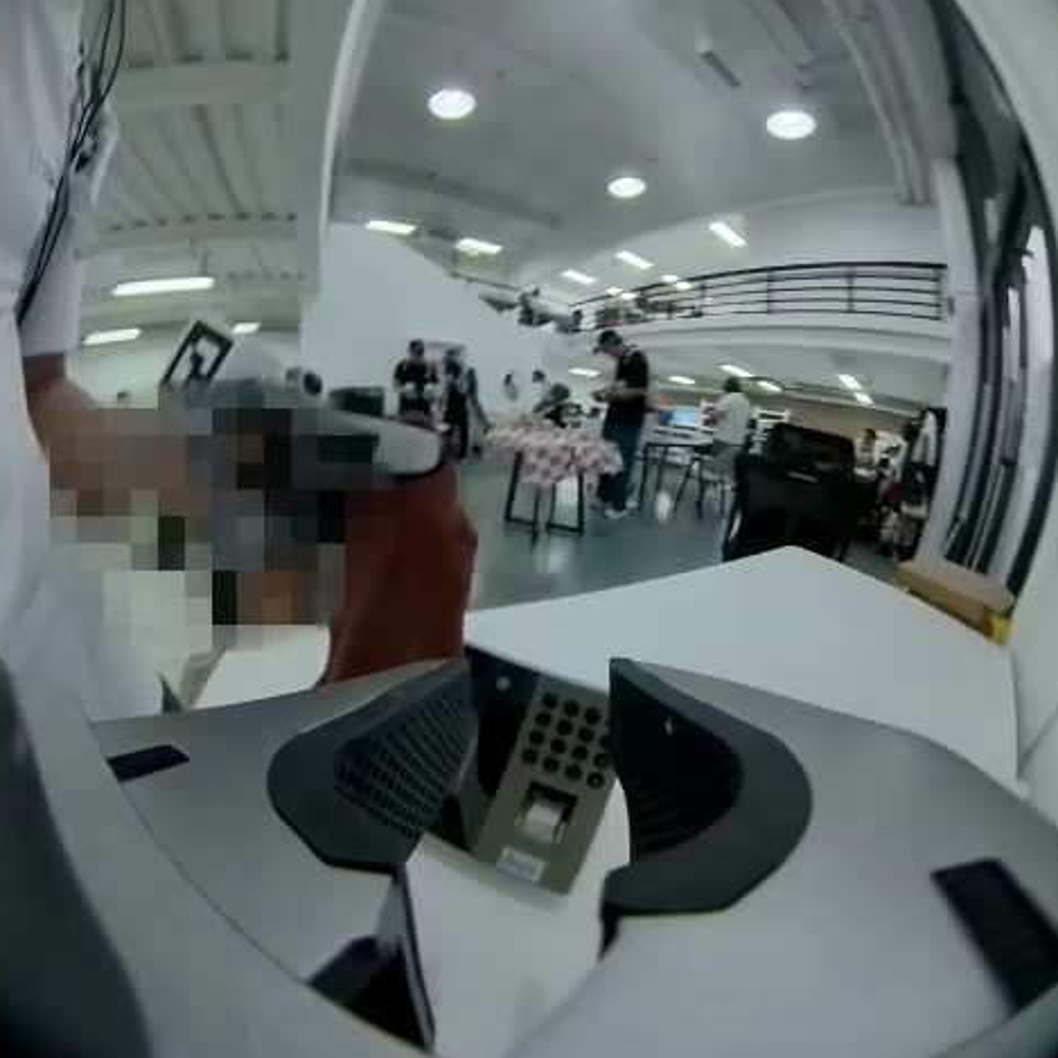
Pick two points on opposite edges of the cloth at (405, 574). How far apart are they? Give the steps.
Real span: about 6.8 cm
Edge pixels: (345, 566), (470, 584)
Apparent span = sqrt((470 - 345)^2 + (584 - 566)^2) = 126 px
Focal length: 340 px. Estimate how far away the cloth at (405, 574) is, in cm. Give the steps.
Distance = focal length * real span / apparent span = 340 * 6.8 / 126 = 18.3 cm
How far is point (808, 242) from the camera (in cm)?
305.9
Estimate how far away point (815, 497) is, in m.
0.975
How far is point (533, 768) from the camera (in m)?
0.171
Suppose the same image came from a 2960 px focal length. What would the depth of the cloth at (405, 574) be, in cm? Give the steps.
Distance = focal length * real span / apparent span = 2960 * 6.8 / 126 = 159.7 cm
